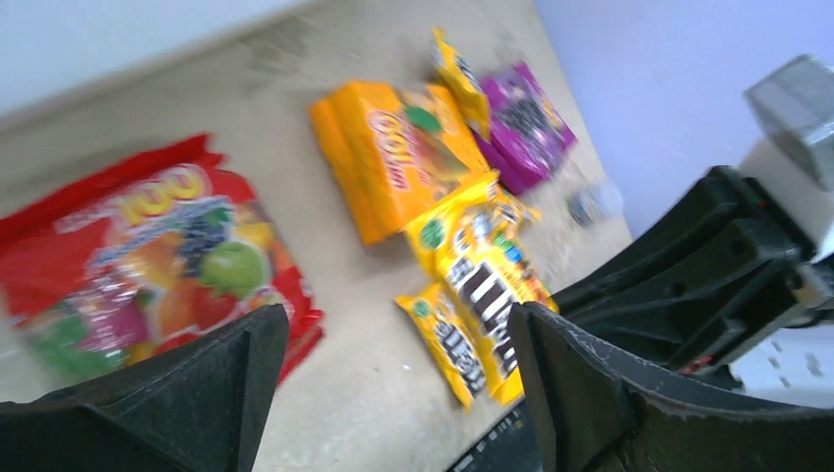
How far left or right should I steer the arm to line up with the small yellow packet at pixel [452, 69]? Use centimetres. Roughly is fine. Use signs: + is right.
+4

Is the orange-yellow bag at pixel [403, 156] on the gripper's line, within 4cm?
No.

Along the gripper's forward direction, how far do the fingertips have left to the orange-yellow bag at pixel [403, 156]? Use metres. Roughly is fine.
0.20

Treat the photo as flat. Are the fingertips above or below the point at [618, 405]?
Above.

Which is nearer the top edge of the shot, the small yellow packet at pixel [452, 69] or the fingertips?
The small yellow packet at pixel [452, 69].

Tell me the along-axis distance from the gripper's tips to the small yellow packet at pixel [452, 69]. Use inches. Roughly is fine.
14

